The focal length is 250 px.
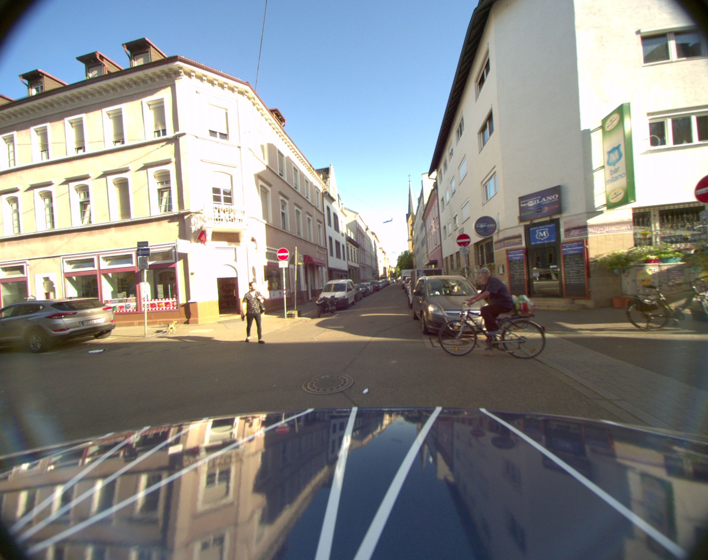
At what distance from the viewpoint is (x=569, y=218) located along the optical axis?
8.87 meters

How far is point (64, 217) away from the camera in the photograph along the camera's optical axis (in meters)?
12.5

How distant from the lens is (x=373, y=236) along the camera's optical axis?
2811 inches

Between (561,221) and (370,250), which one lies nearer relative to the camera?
(561,221)

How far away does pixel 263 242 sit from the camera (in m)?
13.7

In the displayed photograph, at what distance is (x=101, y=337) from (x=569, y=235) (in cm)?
1750

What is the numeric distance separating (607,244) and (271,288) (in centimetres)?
1478

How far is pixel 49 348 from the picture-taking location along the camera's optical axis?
7.74m

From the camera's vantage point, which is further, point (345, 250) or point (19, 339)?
point (345, 250)

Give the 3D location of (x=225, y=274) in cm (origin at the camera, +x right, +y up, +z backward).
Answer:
(-633, 41, -1211)

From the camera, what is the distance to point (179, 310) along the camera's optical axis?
11383 millimetres

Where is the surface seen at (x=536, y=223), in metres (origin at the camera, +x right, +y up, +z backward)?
(7.07, 2.31, -9.73)

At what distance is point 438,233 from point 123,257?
1067 inches

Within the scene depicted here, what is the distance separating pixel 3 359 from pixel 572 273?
1886 centimetres

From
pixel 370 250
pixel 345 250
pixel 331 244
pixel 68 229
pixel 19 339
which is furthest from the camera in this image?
pixel 370 250

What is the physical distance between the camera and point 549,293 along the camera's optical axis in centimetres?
1041

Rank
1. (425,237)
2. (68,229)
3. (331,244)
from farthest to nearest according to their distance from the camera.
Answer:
(425,237) → (331,244) → (68,229)

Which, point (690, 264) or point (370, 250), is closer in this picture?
point (690, 264)

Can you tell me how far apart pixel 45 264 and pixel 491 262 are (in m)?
24.3

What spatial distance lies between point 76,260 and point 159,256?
11.6ft

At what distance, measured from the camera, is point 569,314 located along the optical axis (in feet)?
27.6

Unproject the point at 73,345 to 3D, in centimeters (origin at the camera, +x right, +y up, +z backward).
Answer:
(-1043, -230, -920)

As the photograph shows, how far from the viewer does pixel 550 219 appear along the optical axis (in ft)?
30.7
